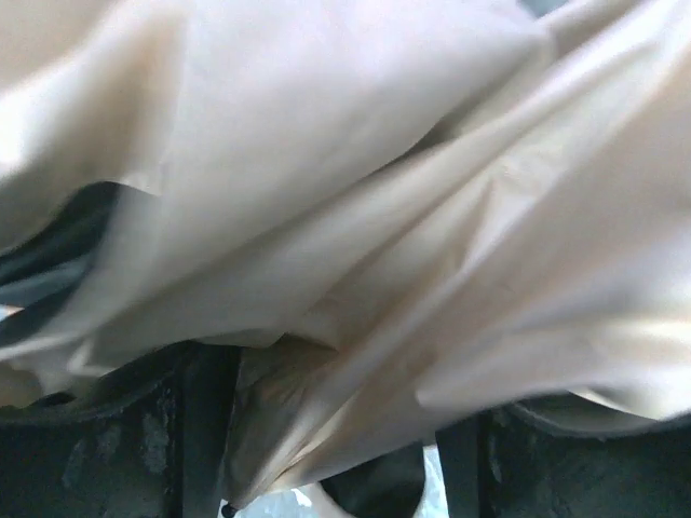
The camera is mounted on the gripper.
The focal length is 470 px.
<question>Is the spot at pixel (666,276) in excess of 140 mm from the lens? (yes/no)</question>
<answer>No.</answer>
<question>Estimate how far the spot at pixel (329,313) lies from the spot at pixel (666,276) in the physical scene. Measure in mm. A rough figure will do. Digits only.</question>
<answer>71</answer>
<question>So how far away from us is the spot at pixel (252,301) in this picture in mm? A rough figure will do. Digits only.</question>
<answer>97</answer>
